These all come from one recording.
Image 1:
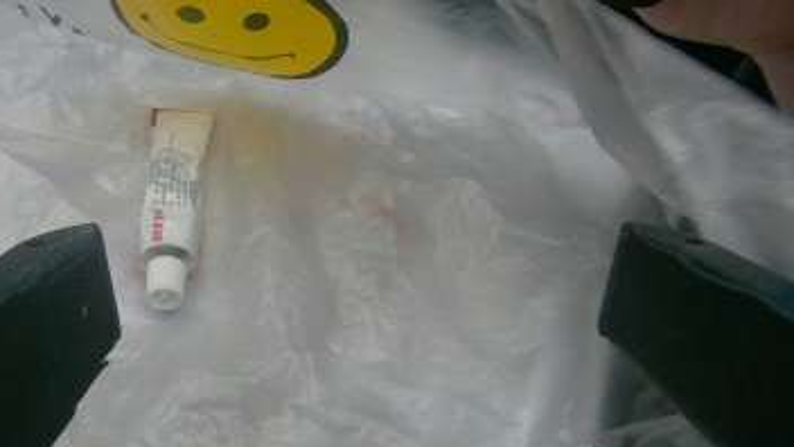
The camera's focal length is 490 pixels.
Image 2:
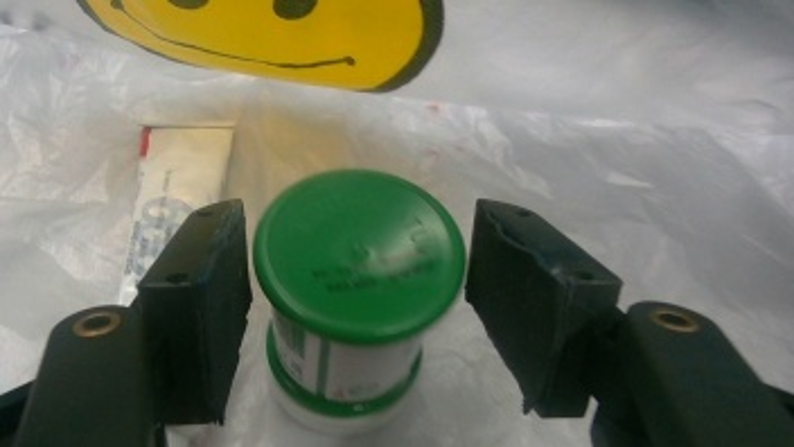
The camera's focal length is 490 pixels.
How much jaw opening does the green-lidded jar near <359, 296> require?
about 3 centimetres

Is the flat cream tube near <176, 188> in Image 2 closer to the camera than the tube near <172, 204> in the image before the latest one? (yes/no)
yes

